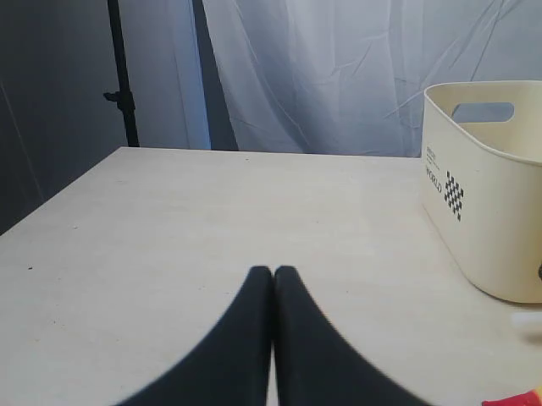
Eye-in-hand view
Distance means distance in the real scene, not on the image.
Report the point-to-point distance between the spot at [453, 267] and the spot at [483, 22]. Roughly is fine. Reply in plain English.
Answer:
Close to 47cm.
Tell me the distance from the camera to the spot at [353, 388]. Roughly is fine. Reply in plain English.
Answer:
Approximately 6cm.
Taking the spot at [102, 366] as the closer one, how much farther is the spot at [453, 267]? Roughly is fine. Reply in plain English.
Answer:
The spot at [453, 267] sits 9cm further back.
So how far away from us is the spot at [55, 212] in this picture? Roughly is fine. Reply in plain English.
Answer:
The depth is 56cm.
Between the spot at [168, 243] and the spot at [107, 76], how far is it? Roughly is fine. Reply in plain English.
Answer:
About 60cm apart.
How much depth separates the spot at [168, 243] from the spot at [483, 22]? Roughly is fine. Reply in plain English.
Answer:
Just about 20cm.
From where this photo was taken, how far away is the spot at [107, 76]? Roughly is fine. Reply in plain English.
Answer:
Approximately 94cm.
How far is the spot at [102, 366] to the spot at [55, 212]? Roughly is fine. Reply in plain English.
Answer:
That's roughly 29cm.
